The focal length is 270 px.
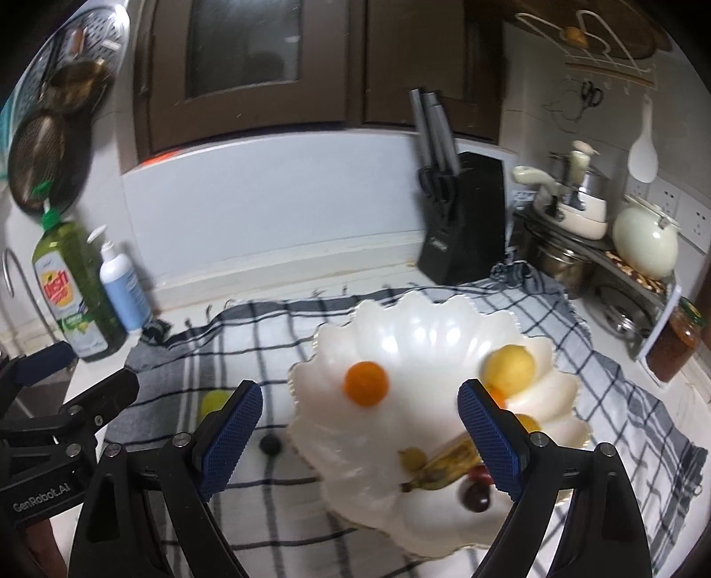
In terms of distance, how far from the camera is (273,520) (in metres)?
0.175

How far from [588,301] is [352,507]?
612 mm

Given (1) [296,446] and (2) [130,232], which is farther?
(2) [130,232]

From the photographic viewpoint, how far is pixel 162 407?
0.826 ft

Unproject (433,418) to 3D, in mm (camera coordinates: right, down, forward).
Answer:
(77, 116, 261)

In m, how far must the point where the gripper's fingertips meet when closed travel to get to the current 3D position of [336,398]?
0.143

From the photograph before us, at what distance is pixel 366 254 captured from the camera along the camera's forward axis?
1.622 feet

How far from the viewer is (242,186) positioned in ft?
1.181

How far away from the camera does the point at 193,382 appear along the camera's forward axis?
0.950 feet

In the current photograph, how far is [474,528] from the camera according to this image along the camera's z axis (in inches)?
5.63

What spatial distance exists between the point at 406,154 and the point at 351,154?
0.101 m

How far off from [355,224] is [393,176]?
0.110 m

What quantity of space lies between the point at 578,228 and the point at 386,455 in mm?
504

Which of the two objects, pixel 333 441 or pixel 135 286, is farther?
pixel 135 286

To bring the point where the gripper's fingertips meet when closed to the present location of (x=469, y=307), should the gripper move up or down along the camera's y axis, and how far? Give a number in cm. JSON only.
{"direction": "up", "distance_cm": 3.5}

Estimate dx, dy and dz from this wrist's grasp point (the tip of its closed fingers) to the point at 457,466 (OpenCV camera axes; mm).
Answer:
(81, 97, 61)

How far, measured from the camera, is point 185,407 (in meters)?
0.259

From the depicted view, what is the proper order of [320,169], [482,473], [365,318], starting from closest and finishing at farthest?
[482,473] < [365,318] < [320,169]

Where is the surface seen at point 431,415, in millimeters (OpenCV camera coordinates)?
(75, 114, 264)

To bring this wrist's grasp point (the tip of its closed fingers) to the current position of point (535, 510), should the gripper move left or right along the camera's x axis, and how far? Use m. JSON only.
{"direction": "right", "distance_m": 0.041}

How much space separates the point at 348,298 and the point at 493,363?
23.7 cm

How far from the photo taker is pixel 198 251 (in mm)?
390

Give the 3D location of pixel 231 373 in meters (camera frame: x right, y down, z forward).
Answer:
(-0.158, 0.083, 0.307)

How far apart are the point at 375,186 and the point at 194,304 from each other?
372 millimetres

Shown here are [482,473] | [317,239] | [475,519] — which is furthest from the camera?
[317,239]

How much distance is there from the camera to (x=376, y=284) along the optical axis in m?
0.472

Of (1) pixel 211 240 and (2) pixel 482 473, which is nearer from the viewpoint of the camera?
(2) pixel 482 473
